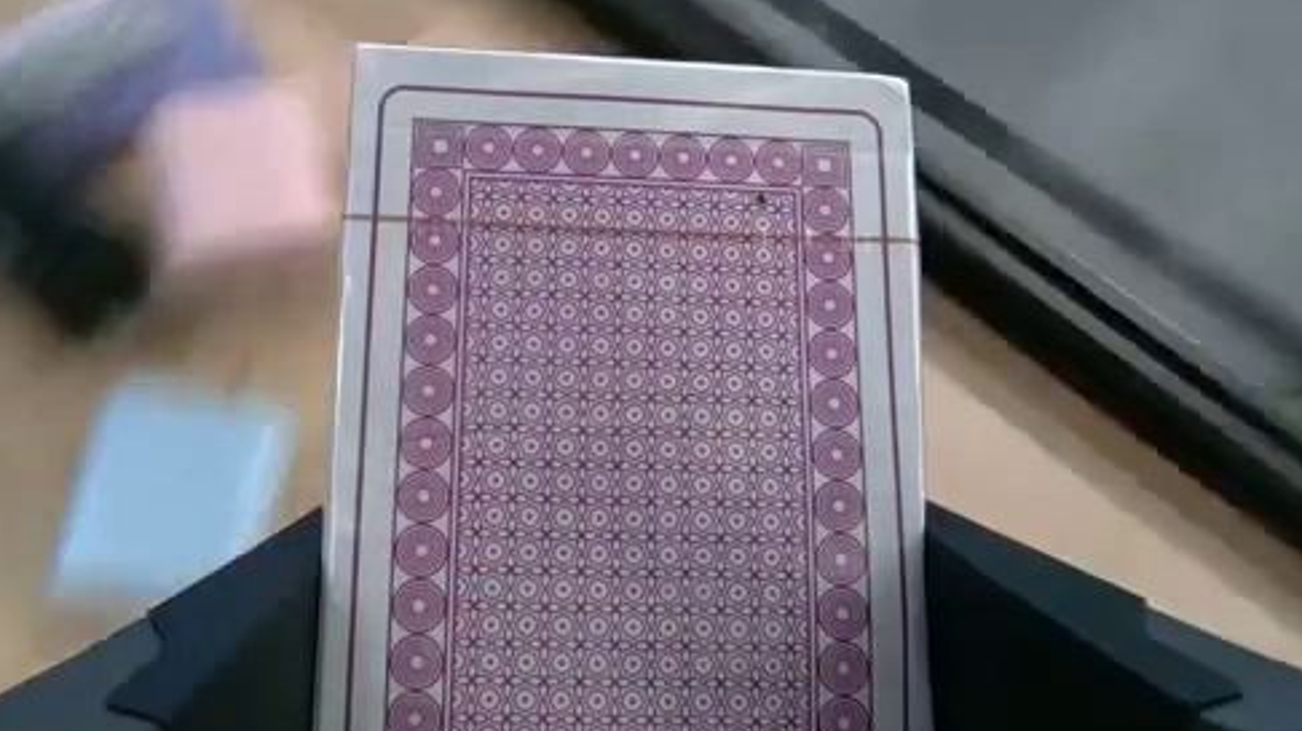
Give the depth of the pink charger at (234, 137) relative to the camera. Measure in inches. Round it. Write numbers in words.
eight inches
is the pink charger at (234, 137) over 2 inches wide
nope
